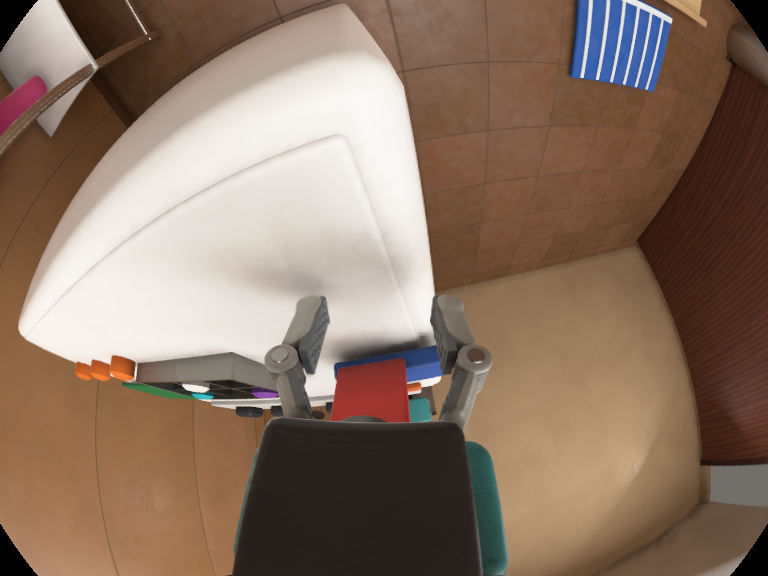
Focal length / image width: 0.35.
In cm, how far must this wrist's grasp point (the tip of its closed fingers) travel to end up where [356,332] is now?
8.2

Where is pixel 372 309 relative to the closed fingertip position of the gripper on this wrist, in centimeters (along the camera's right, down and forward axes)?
(-0.5, -0.1, 4.5)

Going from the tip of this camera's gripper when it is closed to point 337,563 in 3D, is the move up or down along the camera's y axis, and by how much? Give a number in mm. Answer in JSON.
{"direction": "down", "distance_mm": 18}

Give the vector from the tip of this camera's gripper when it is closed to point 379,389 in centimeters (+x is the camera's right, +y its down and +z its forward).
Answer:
(-0.1, 6.5, 8.1)

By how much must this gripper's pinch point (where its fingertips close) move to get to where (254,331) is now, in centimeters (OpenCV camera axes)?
(-8.9, 1.7, 5.5)

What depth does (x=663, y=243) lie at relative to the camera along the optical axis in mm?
1402

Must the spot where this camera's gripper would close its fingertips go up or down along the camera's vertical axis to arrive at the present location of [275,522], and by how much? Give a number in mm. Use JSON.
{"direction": "down", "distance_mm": 16}

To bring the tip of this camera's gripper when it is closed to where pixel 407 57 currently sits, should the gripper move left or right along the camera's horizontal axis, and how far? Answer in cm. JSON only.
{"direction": "right", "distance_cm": 7.6}

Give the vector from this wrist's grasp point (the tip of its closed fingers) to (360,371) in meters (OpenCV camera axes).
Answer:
(-0.018, 0.057, 0.102)

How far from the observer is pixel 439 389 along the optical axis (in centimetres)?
177.9

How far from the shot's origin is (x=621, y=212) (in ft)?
4.579

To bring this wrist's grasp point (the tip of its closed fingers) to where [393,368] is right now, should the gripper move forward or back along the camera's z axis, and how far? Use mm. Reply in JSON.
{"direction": "forward", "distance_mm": 96}

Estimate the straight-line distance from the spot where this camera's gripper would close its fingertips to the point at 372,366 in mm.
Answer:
116

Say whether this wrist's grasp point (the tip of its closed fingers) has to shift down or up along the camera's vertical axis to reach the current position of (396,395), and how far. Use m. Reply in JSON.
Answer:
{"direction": "down", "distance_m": 0.066}

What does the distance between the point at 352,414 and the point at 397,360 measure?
60 mm

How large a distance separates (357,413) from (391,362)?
0.054 meters

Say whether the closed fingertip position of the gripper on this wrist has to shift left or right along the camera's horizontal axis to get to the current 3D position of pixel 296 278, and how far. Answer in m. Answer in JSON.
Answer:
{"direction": "left", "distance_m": 0.039}

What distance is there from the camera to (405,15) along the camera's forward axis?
0.503m

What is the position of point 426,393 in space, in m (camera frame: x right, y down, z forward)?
(0.182, 0.453, 1.096)

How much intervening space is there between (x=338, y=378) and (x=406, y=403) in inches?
2.59
